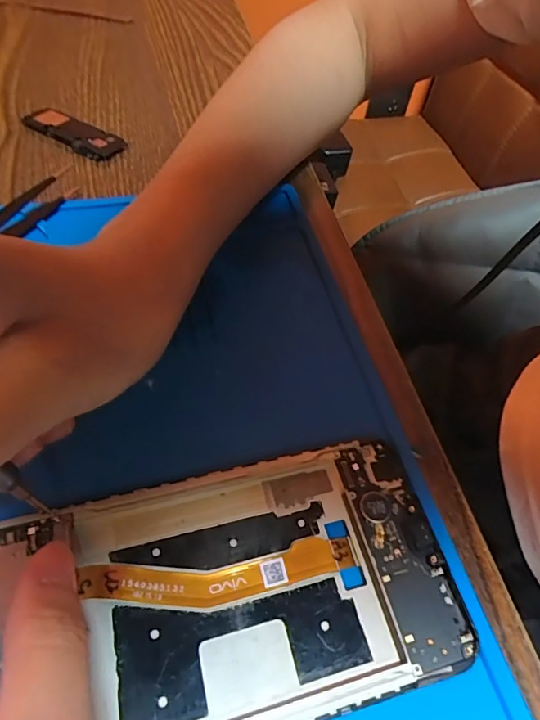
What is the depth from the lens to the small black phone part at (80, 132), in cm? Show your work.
Edges: (27, 115), (120, 153)
Real span across the view ≈ 5.8 cm
Span in the image = sqrt((120 - 27)^2 + (153 - 115)^2) = 100 px
Focal length ≈ 470 px
Distance = focal length * real span / span in the image = 470 * 5.8 / 100 = 27.3 cm
